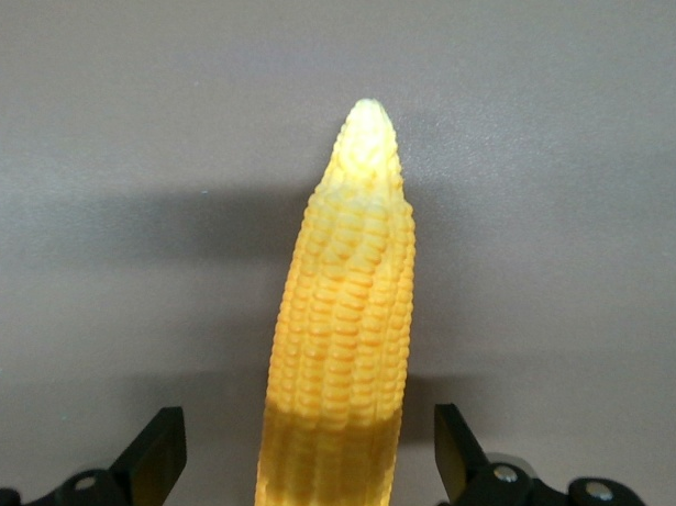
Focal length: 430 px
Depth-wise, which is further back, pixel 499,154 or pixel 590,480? Pixel 499,154
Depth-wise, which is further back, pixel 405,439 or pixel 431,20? Pixel 405,439
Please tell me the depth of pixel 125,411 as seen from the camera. 17.5 centimetres
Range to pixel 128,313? 16.9 centimetres
